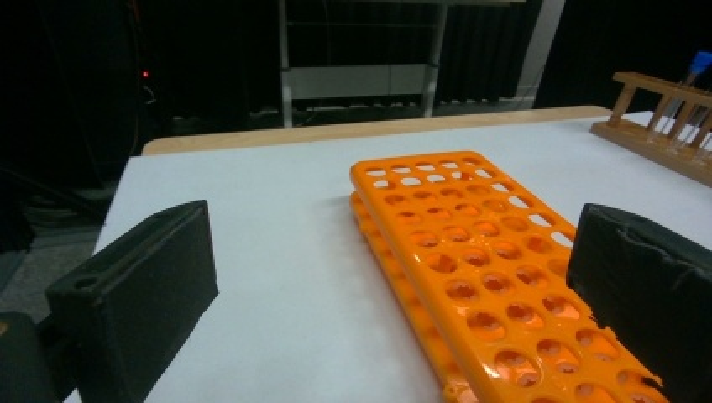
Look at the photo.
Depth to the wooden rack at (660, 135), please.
The wooden rack at (660, 135) lies at roughly 49.4 centimeters from the camera.
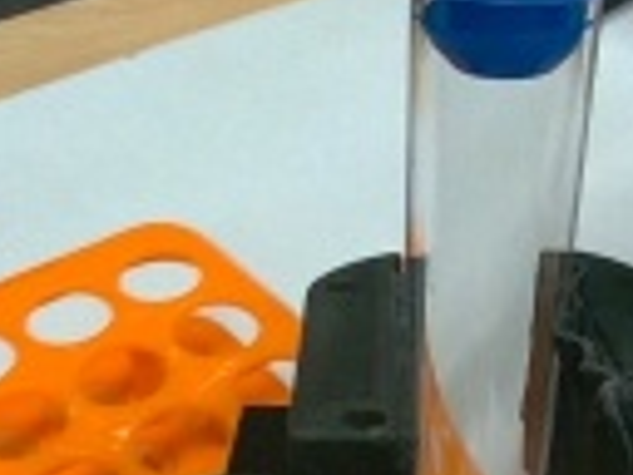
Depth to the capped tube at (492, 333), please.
The capped tube at (492, 333) lies at roughly 7.6 centimeters from the camera.
